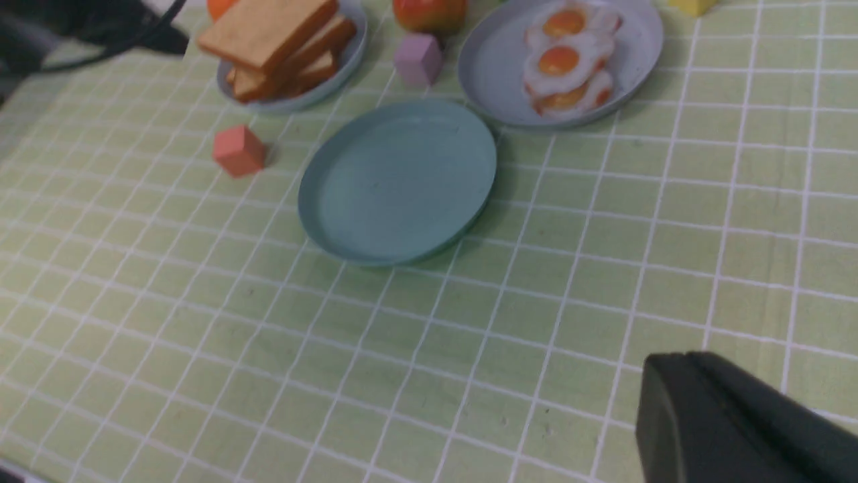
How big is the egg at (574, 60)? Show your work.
Actual size ≈ 8.7 cm
Opposite edges: (523, 84), (614, 42)
Apparent size = √((614 − 523)² + (84 − 42)²) = 100 px
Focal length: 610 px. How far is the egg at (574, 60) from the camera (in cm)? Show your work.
Depth = focal length × actual size / apparent size = 610 × 8.7 / 100 = 53.1 cm
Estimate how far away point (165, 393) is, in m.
0.516
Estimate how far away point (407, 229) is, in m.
0.526
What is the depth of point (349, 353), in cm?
48.3
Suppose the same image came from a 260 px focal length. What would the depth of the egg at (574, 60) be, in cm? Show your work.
Depth = focal length × actual size / apparent size = 260 × 8.7 / 100 = 22.6 cm
